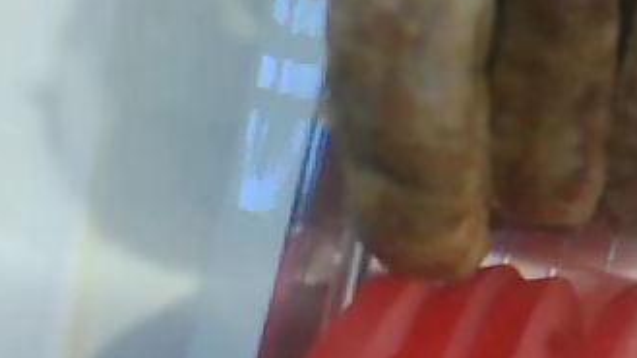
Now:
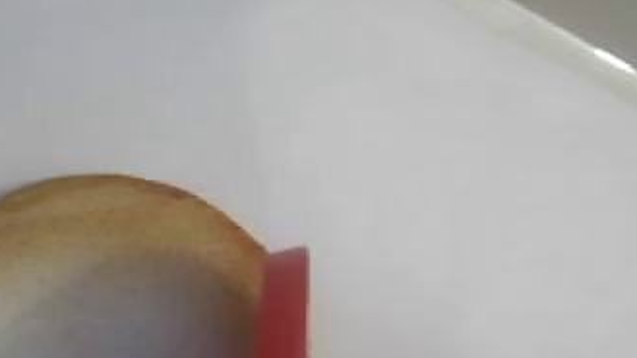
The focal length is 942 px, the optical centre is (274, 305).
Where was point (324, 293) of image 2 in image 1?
out of view
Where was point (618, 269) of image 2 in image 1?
out of view
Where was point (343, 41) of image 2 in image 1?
out of view
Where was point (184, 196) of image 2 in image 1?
out of view
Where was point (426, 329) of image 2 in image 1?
out of view
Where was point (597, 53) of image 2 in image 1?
out of view
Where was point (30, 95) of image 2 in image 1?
out of view
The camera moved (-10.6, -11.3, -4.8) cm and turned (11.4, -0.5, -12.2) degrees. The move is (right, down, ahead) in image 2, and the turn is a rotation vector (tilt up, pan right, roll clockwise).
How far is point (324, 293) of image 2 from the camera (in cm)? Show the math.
Match in image 1: out of view, so can't triangulate
Depth by eye ≈ 20.7 cm
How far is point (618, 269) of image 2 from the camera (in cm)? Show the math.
Match in image 1: out of view, so can't triangulate
Depth by eye ≈ 21.9 cm
